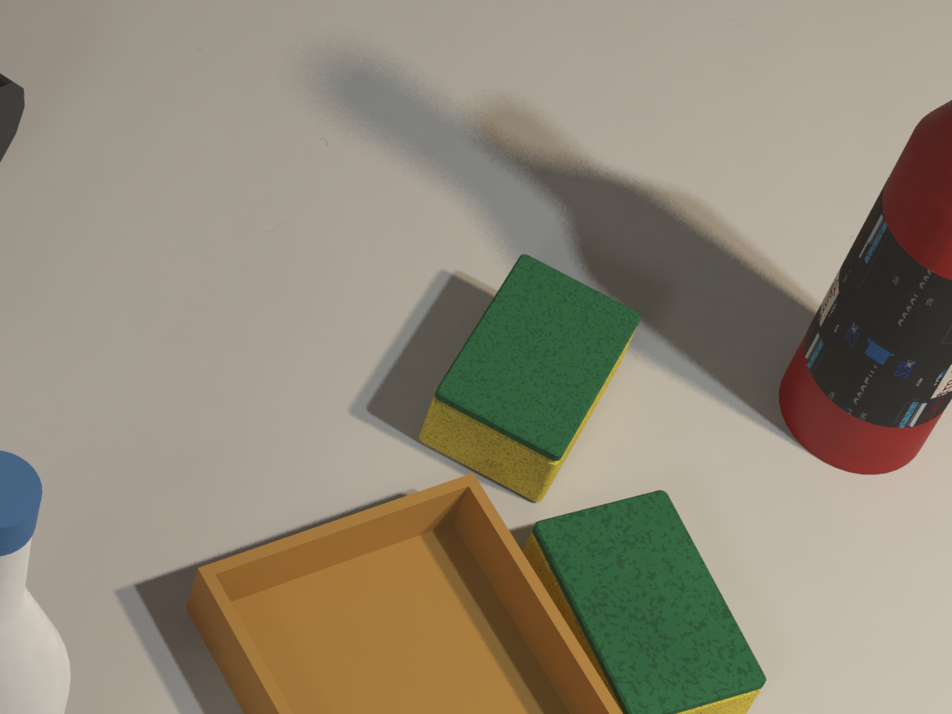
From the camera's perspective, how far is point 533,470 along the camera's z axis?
1335 mm

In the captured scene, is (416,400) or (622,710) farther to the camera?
(416,400)

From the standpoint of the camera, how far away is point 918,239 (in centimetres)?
128.4

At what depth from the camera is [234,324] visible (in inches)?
54.06

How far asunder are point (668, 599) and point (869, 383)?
0.148 m

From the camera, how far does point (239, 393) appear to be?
4.429ft

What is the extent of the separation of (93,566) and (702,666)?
0.889 ft

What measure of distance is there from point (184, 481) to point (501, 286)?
0.179m

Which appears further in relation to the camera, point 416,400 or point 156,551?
point 416,400

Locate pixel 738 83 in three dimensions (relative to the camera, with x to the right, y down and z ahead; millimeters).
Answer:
(140, -145, 1547)

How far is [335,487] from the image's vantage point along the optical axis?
1331 mm

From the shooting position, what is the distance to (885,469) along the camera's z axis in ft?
4.618

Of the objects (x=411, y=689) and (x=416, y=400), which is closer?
(x=411, y=689)

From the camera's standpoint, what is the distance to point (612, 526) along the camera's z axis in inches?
51.82

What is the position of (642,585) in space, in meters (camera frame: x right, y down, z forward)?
(0.075, 0.102, 1.301)

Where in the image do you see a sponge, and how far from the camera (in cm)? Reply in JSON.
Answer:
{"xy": [529, 378], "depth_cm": 134.3}

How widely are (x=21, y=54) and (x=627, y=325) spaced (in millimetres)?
333

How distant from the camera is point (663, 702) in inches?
49.84
